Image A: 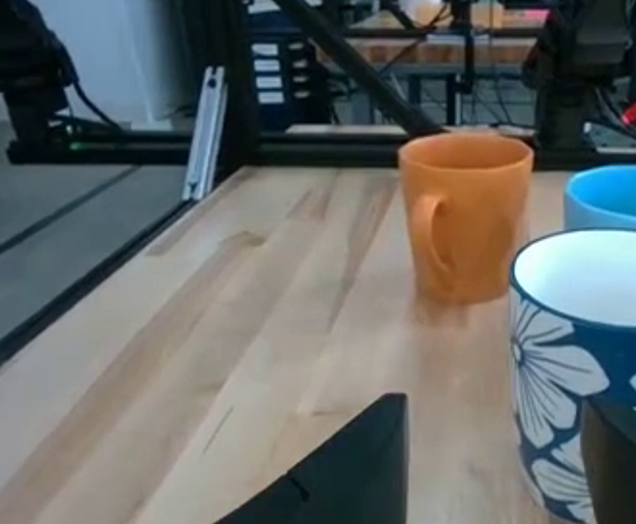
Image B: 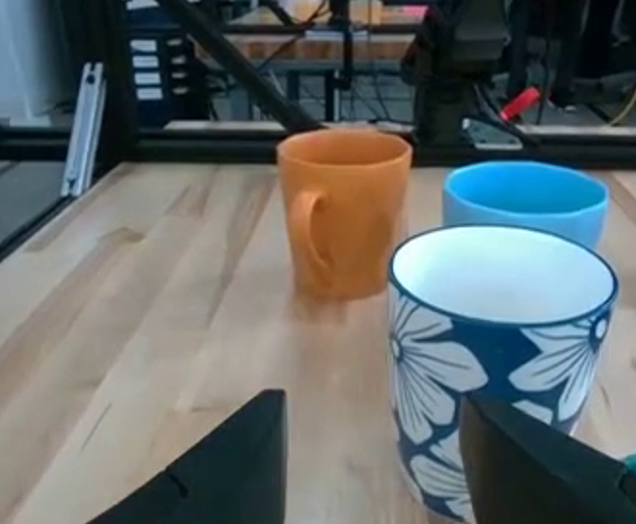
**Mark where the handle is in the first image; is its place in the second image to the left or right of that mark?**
left

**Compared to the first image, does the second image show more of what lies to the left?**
no

